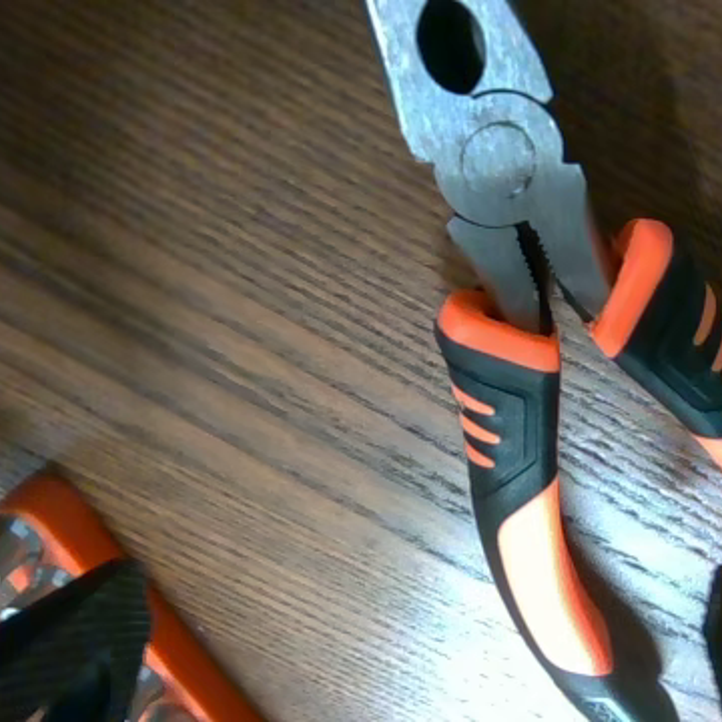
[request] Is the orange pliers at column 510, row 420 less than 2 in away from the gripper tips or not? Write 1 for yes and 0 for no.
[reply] 1
